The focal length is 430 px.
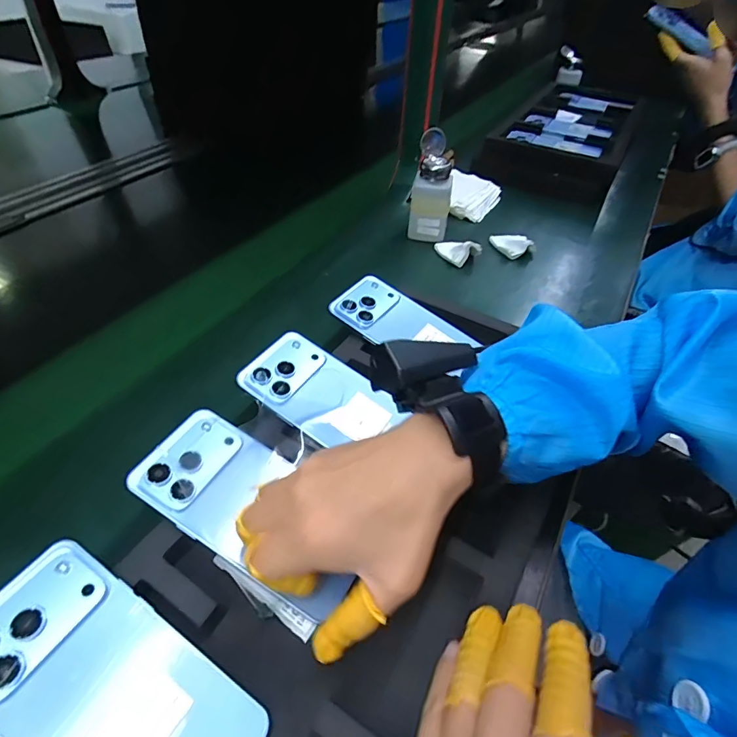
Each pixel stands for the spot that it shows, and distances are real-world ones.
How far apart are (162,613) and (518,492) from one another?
23.5 centimetres

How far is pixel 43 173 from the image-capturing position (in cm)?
192.0

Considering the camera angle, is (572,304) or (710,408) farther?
(572,304)

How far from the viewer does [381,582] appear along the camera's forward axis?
0.22 meters

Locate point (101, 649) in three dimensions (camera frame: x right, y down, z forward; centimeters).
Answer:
(-14.6, 15.3, 23.7)

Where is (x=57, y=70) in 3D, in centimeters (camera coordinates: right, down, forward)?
(-66.7, -63.9, 93.1)

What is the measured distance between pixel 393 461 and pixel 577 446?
0.11 m

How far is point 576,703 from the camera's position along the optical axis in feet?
0.58

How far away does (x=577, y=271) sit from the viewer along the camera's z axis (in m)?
0.57

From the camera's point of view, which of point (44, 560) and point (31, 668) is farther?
point (44, 560)

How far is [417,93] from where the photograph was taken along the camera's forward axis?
0.63 metres

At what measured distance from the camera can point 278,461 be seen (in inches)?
12.59

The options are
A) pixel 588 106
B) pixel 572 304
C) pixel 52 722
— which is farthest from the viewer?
pixel 588 106

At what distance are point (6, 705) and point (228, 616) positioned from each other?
0.350ft

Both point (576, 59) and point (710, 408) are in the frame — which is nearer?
point (710, 408)

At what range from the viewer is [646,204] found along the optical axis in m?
0.70

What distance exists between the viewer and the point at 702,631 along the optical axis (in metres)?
0.24

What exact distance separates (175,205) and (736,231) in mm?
1641

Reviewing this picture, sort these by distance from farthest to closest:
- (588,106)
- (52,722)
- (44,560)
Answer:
(588,106), (44,560), (52,722)

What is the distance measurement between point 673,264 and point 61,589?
3.368 feet

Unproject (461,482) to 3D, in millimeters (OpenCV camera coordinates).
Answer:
(51, 63, 240)

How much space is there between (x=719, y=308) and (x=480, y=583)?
0.22 meters

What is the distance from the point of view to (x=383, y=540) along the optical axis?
0.743ft
